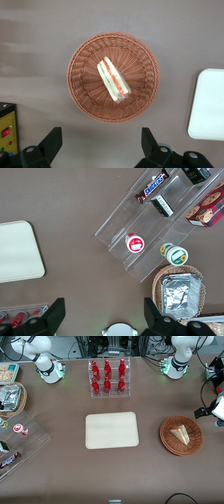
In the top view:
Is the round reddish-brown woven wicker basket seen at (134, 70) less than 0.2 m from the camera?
no
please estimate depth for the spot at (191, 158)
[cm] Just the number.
9.2
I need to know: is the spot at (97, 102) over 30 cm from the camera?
yes
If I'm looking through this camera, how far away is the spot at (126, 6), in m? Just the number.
0.432
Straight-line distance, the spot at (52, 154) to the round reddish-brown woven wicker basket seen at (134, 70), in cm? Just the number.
37.8
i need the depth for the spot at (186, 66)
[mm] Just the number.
467
